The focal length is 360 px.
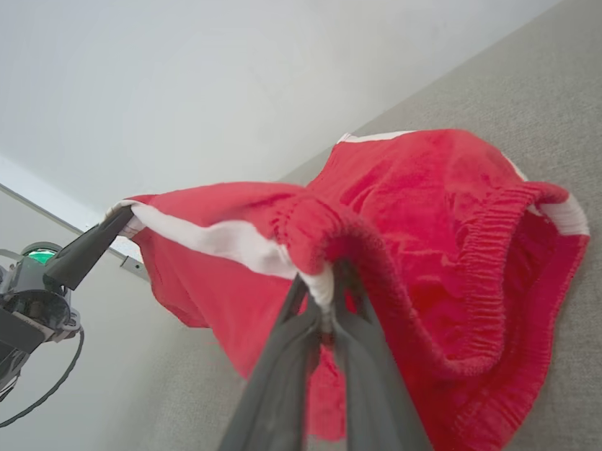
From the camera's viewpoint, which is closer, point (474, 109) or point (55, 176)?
point (474, 109)

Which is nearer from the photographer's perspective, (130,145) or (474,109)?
(474,109)

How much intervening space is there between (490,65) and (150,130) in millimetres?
724

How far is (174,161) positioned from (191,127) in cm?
13.2

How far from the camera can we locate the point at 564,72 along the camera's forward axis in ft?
0.768

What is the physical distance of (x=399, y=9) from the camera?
0.481 metres

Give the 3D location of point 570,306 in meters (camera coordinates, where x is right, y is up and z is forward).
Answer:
(0.117, -0.035, 0.138)

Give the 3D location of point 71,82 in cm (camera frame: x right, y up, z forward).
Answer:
(-48.6, 30.2, 82.0)

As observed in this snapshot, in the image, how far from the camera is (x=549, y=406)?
0.402 feet

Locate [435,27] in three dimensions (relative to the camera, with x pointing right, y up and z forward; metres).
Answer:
(0.179, 0.266, 0.478)

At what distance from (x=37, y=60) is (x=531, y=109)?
0.952 meters

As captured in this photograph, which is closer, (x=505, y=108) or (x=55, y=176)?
(x=505, y=108)

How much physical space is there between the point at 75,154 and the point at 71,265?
86.4 cm

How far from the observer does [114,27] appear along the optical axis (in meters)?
0.676

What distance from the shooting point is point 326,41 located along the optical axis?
54.7 centimetres

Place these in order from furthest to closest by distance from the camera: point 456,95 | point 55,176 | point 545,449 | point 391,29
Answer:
point 55,176, point 391,29, point 456,95, point 545,449

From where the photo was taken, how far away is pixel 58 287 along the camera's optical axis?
30.1cm

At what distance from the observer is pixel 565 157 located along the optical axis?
0.186 metres

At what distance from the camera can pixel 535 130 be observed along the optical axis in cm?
21.9

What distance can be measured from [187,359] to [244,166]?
47.8 cm

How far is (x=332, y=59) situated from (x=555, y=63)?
1.209 feet

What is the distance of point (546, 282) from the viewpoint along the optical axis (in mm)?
155

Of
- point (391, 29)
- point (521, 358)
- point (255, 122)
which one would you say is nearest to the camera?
point (521, 358)
